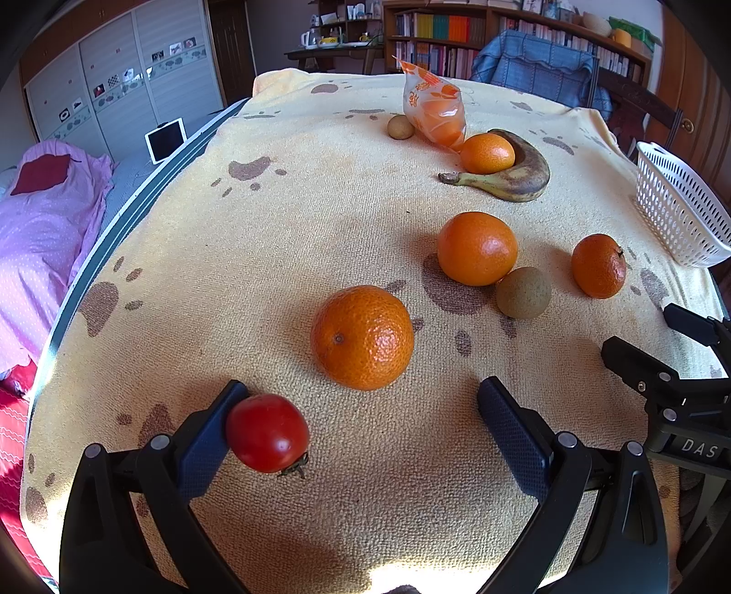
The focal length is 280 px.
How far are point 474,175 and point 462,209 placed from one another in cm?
3.7

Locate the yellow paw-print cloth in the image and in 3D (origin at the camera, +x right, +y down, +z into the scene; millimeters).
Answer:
(274,220), at (-59, -54, 176)

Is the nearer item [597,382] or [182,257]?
[597,382]

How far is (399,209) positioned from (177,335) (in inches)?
6.09

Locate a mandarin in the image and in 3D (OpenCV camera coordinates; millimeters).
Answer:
(597, 265), at (135, -21, 119)

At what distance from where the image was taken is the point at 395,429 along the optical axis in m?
0.102

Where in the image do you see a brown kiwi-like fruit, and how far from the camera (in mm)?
(523, 293), 116 mm

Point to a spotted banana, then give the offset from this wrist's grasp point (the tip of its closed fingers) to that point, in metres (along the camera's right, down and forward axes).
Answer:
(516, 178), offset (0.113, -0.125, 0.040)

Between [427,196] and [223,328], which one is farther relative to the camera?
[427,196]

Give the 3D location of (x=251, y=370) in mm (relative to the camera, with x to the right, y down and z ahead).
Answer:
(-51, 31, 117)

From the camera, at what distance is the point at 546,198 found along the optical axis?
19.1cm

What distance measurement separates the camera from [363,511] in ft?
0.274

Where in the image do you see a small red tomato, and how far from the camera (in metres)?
[267,433], 0.079 metres

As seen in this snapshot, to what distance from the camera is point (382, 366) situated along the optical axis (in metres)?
0.095

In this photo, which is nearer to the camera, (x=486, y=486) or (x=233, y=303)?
(x=486, y=486)

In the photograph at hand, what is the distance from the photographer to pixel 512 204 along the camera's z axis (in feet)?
0.597

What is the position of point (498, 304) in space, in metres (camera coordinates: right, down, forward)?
(0.067, 0.002, 0.129)

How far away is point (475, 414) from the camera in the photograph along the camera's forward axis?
104 millimetres

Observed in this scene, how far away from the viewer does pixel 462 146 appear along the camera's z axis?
19.5cm

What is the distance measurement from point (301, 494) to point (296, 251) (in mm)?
126

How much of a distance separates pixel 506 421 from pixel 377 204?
0.495 feet

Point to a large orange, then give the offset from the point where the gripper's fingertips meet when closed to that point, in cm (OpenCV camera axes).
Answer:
[362,336], offset (0.0, -2.3, -3.8)

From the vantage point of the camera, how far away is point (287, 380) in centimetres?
11.5
